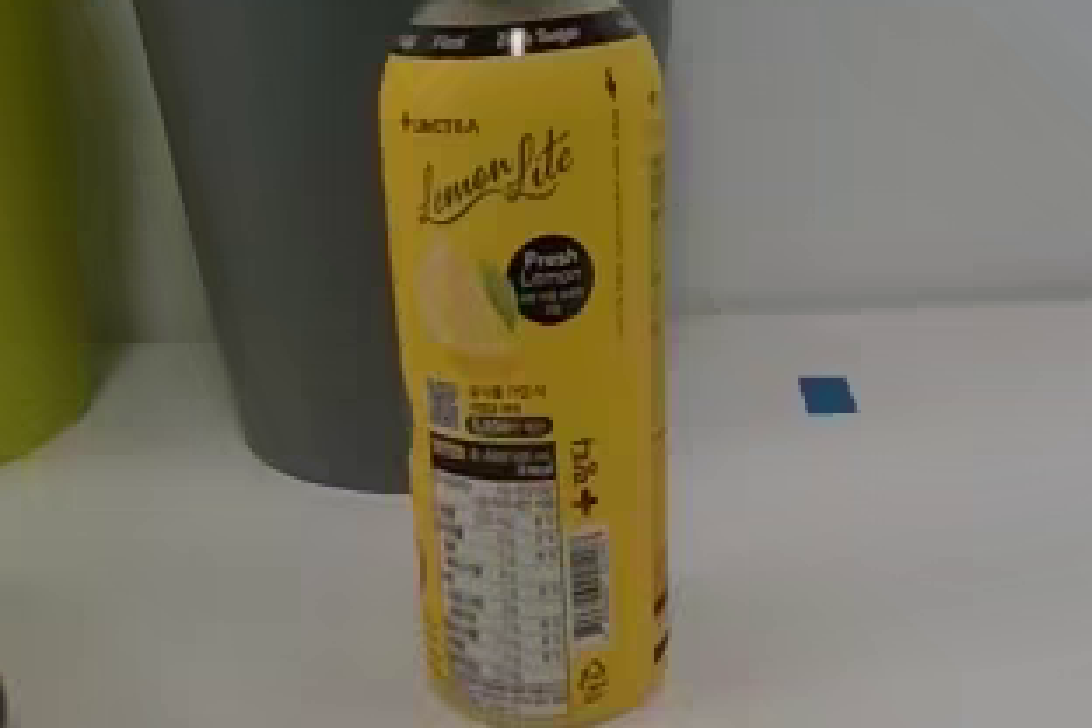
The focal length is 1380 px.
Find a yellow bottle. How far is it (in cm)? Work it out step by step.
Position in the image: (530, 355)
Edges: (390, 274), (663, 274)
Size in the image = 663 - 390 = 273 px
Real size ~ 6.1 cm
Distance from the camera = focal length * real size / size in the image = 1380 * 6.1 / 273 = 30.8 cm
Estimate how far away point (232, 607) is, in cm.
41.4
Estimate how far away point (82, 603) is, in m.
0.42
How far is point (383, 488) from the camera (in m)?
0.48
